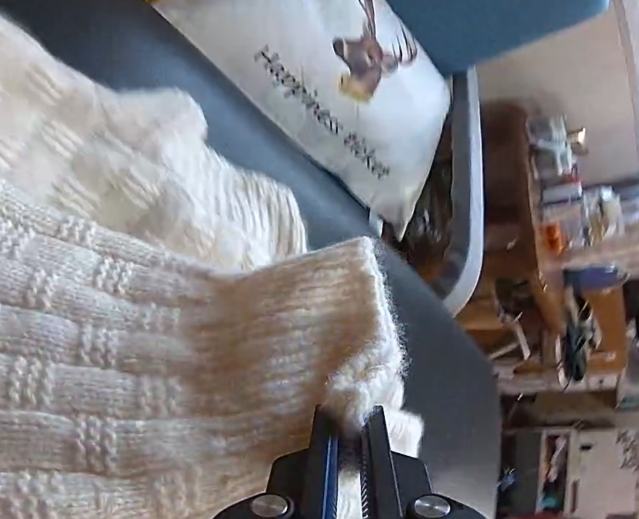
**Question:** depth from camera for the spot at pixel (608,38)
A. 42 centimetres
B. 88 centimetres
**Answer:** B. 88 centimetres

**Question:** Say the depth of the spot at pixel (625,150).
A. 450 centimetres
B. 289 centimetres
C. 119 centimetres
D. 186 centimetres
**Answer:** C. 119 centimetres

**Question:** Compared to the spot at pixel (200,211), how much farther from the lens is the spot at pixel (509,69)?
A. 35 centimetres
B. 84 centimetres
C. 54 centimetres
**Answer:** B. 84 centimetres

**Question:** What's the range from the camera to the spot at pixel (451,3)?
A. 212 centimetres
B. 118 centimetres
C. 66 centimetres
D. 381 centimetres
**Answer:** C. 66 centimetres

